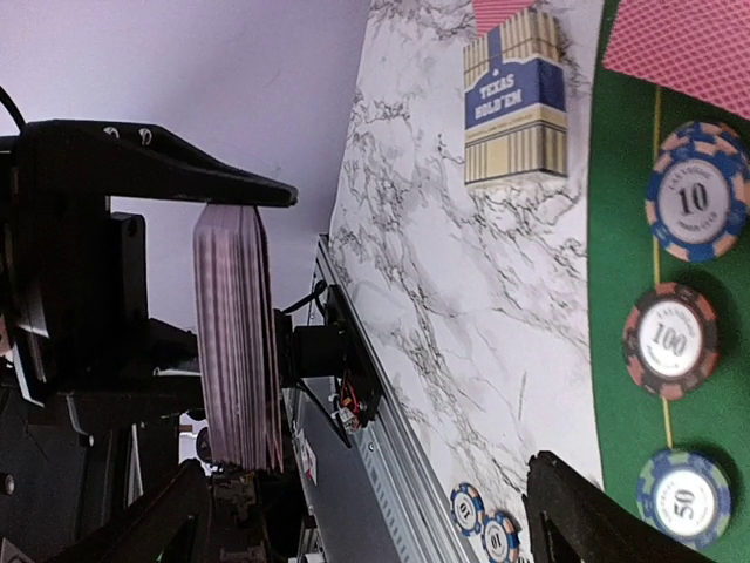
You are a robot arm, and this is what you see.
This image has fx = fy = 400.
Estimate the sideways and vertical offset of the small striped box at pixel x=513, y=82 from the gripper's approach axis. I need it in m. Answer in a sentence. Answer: Move 0.075 m to the right and 0.098 m up.
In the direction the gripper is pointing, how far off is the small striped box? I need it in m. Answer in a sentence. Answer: The small striped box is 0.142 m ahead.
